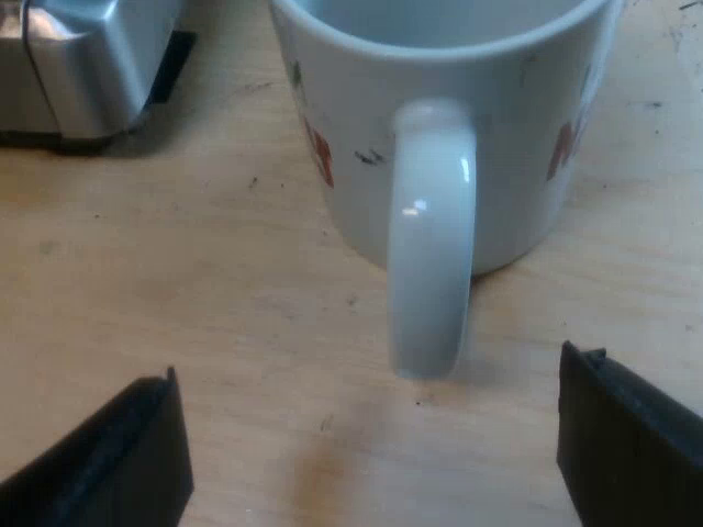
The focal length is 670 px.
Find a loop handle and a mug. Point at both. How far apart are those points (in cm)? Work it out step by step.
Loop handle: at (431, 242), depth ≈ 12.8 cm
Mug: at (439, 121), depth ≈ 13.4 cm
Gap across the image ≈ 2.5 cm
Depth gap = 13.4 - 12.8 = 0.6 cm
Distance = sqrt(gap across the image^2 + depth gap^2) = sqrt(2.5^2 + 0.6^2) = 2.6 cm
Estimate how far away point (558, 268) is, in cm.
20.8
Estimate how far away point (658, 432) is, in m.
0.081
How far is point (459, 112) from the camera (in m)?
0.135
